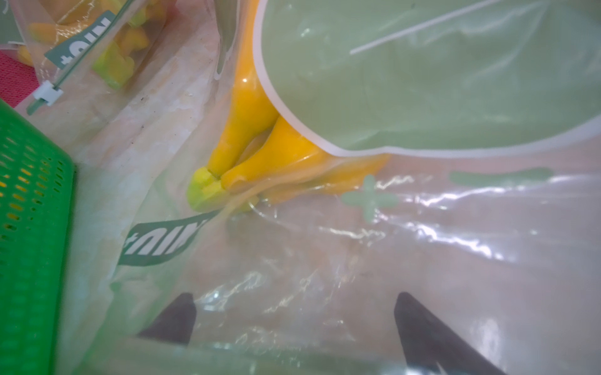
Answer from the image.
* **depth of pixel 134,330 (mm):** 136
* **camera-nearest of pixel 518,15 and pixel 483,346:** pixel 518,15
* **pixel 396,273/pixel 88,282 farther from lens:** pixel 88,282
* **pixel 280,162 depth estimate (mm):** 104
